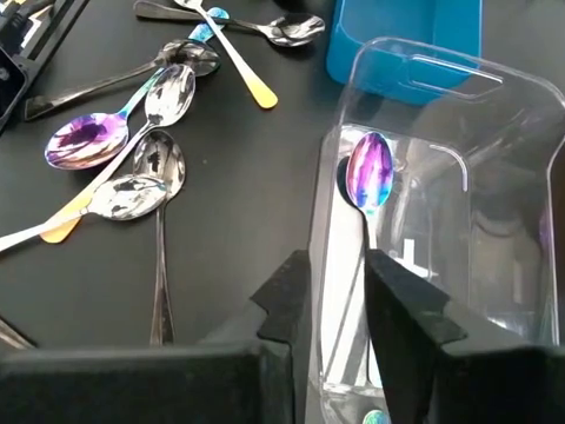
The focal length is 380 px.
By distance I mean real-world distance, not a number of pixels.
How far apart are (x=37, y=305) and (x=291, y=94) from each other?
259mm

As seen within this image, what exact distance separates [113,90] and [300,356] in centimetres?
30.9

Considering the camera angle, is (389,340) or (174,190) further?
(174,190)

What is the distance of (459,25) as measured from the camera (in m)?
0.364

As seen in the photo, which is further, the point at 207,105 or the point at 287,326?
the point at 207,105

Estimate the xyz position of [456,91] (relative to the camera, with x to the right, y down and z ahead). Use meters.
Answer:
(0.149, -0.103, 0.318)

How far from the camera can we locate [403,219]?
337 millimetres

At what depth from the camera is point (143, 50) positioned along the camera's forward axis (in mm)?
333

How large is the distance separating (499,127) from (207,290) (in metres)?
0.294

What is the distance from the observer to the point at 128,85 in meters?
0.322

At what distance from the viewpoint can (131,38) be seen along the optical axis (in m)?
0.334

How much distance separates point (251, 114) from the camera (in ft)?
1.098

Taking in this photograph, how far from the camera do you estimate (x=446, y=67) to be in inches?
11.56

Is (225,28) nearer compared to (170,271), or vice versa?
(170,271)

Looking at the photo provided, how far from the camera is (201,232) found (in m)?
0.302

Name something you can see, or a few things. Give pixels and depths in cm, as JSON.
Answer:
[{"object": "iridescent spoon", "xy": [370, 171], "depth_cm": 31.8}]

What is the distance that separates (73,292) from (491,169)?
38.1cm

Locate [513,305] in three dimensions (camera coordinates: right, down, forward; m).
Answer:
(0.211, 0.085, 0.336)
